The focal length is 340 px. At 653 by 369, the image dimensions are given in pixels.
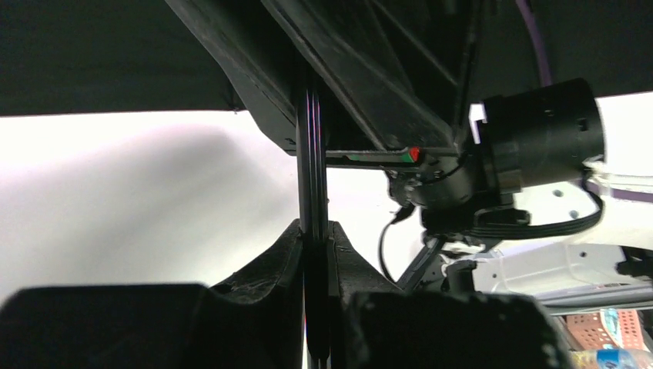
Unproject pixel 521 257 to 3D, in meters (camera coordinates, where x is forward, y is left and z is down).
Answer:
(0.445, -0.256, 0.093)

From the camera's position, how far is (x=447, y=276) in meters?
0.555

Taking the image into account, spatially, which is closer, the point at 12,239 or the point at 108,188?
the point at 12,239

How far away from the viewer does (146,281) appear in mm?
403

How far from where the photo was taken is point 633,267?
0.343 meters

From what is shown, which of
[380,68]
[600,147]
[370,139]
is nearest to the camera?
[380,68]

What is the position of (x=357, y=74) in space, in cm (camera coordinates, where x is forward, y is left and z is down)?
(8.6, -0.7, -2.9)

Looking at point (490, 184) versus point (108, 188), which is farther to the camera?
point (108, 188)

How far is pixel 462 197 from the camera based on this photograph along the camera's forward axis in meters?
0.221

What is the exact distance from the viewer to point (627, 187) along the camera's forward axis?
0.839 ft

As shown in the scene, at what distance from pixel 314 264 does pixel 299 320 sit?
0.065 feet

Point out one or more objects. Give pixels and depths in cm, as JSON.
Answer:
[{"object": "shaft", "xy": [312, 154], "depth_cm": 9.9}]

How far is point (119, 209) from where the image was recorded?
1.370 ft

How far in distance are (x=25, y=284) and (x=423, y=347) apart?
46.1cm

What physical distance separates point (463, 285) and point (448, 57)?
0.486 m

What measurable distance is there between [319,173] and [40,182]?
44.1cm

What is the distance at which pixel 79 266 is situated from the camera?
1.224 feet

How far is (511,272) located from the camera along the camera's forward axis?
45.4 cm
